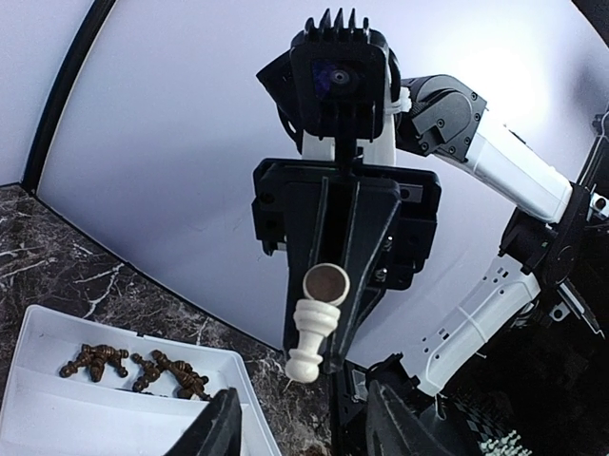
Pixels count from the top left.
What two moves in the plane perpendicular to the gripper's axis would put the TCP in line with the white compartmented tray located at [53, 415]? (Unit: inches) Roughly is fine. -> Left 9 inches / down 6 inches
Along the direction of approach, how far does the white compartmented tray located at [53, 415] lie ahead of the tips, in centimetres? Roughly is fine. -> Approximately 6 centimetres
